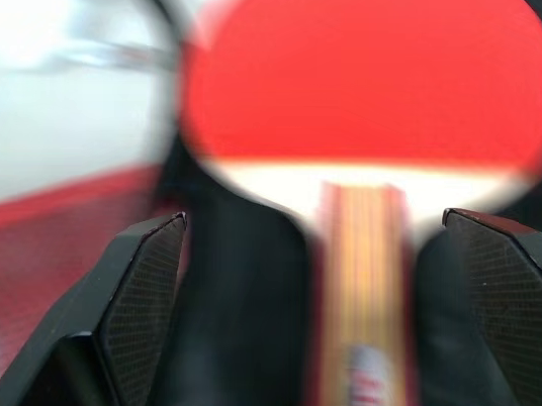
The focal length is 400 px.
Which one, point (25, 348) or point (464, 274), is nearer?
point (25, 348)

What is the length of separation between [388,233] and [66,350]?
10.5 cm

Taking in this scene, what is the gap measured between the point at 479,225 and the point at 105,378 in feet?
0.27

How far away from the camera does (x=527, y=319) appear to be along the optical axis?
72 millimetres

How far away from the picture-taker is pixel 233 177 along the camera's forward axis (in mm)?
159

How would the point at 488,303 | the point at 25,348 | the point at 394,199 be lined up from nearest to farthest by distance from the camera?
1. the point at 25,348
2. the point at 488,303
3. the point at 394,199

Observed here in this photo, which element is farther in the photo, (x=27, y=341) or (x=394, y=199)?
(x=394, y=199)

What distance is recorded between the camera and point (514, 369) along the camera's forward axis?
0.251ft

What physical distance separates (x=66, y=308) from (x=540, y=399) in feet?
0.27

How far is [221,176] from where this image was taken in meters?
0.16

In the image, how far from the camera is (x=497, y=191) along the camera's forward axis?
14.2cm

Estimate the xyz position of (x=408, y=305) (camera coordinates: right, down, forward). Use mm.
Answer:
(42, 31, 123)

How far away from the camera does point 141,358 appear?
73 millimetres

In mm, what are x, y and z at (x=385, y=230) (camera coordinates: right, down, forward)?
(39, 10, 137)

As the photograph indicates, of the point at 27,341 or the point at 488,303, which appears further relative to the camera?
the point at 488,303

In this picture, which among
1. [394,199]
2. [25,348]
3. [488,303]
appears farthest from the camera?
[394,199]

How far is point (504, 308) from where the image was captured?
79mm

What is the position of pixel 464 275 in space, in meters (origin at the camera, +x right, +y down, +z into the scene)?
(0.048, 0.018, 0.098)

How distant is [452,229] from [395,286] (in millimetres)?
30

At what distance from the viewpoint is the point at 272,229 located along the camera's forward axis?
0.15 metres

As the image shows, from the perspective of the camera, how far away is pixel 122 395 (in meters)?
0.07

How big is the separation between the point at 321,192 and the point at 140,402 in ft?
0.32
